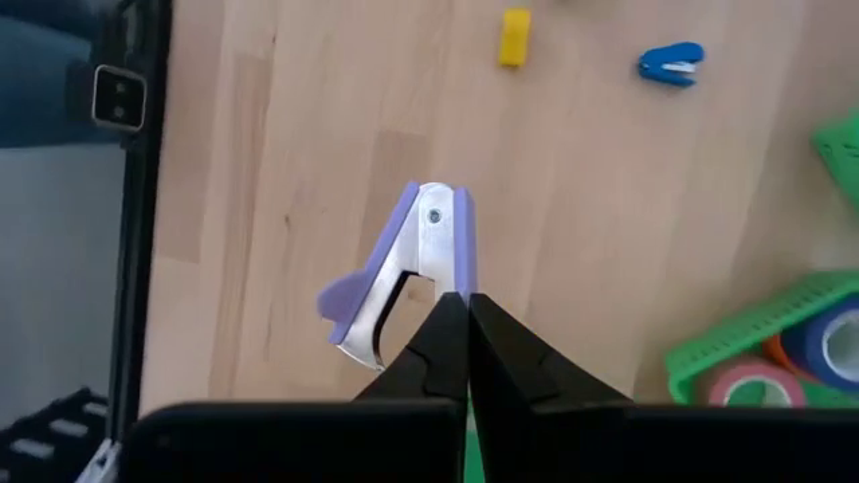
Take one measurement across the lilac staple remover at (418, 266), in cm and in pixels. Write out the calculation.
Actual size ≈ 5.6 cm
Opposite edges: (348, 355), (471, 201)
Size in the image = √((471 − 348)² + (355 − 201)²) = 197 px
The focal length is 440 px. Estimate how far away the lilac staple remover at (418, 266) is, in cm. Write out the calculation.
Depth = focal length × actual size / size in the image = 440 × 5.6 / 197 = 12.5 cm
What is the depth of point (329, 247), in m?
0.36
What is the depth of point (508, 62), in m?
0.31
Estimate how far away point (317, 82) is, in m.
0.34
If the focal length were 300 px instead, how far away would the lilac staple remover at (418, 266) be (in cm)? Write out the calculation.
Depth = focal length × actual size / size in the image = 300 × 5.6 / 197 = 8.5 cm
